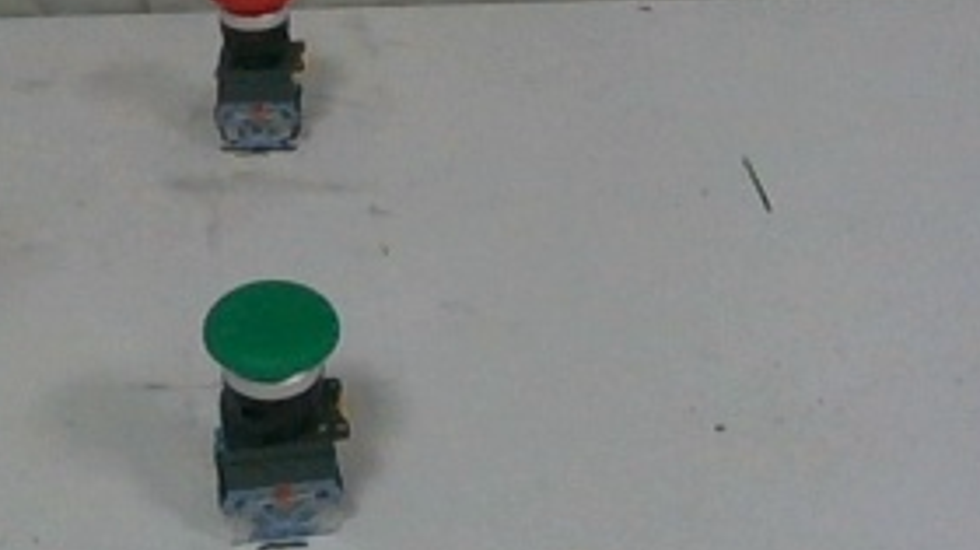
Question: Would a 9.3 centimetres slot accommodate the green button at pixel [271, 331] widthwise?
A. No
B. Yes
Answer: B

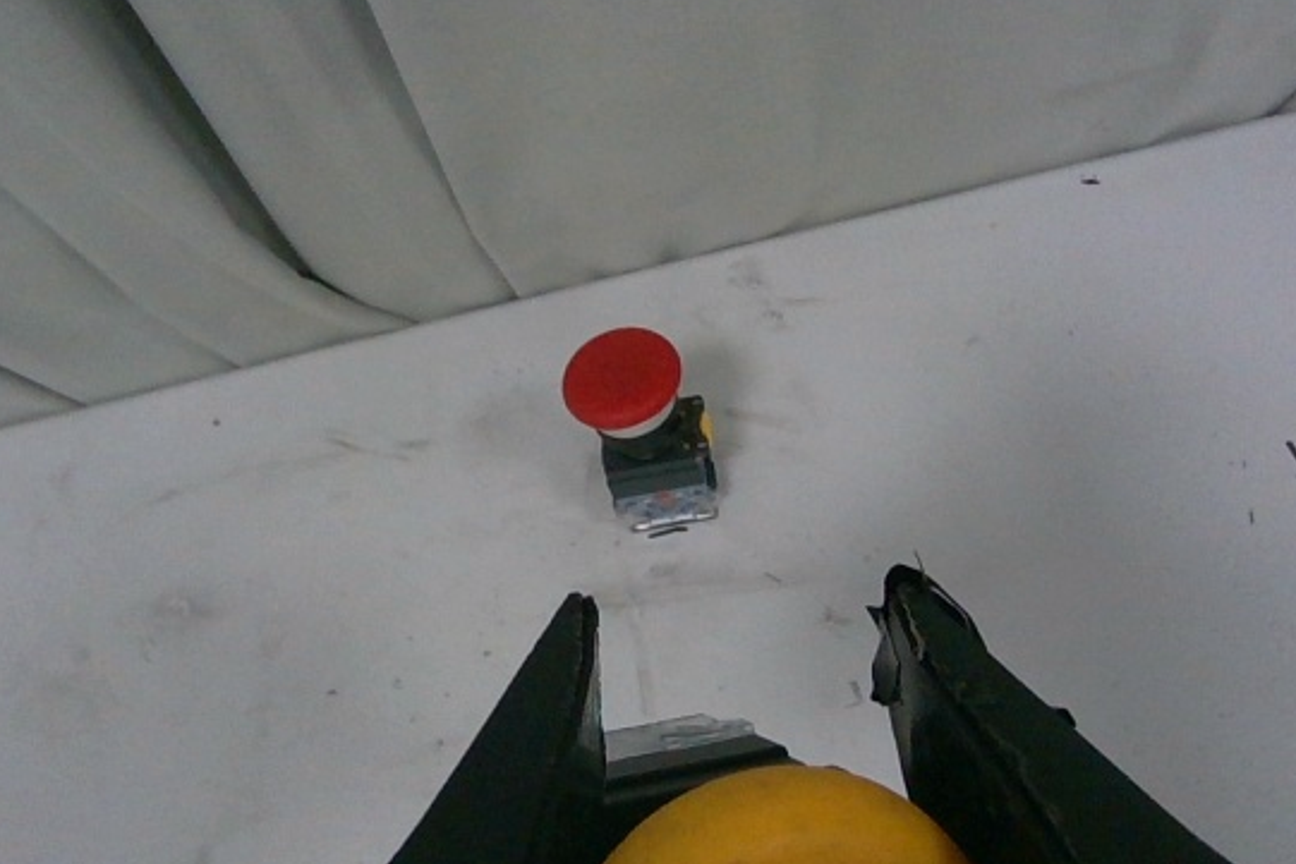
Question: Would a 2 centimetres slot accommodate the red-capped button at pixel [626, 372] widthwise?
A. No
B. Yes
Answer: A

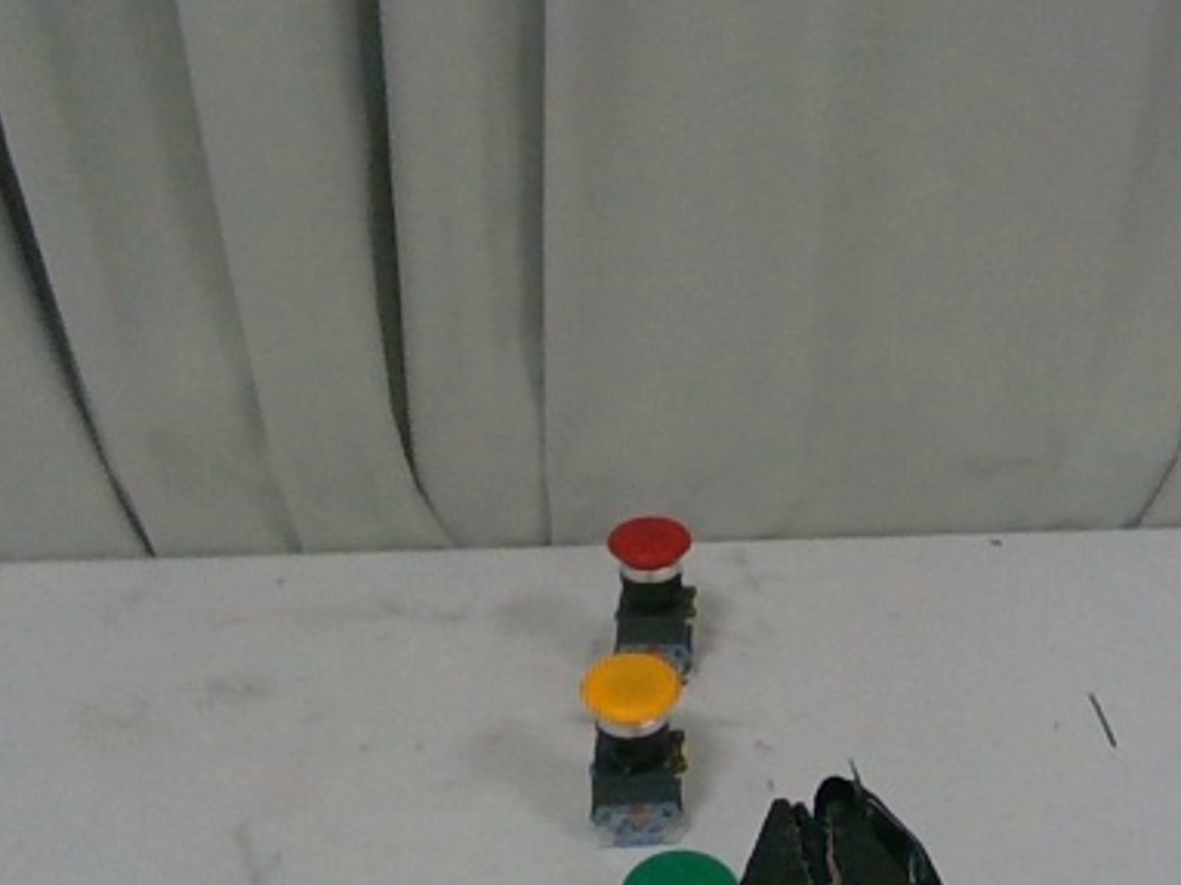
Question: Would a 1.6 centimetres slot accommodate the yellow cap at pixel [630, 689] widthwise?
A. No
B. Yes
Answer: A

